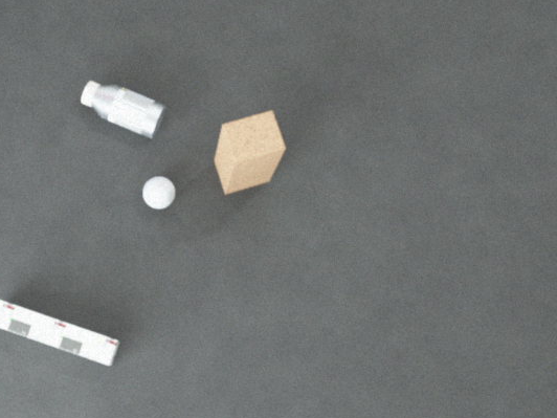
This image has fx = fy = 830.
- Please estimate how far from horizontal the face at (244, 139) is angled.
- 0°
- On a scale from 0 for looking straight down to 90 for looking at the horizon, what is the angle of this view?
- 15°
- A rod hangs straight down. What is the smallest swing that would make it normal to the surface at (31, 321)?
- 0°
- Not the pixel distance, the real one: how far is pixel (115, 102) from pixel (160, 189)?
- 12.5 cm
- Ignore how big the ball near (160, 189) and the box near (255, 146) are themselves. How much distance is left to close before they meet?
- 6.3 cm
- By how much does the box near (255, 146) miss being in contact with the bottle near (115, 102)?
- 8.4 cm
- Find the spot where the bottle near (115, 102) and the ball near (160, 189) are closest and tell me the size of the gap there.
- 5.2 cm
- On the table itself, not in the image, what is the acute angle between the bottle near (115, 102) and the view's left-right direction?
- 22°
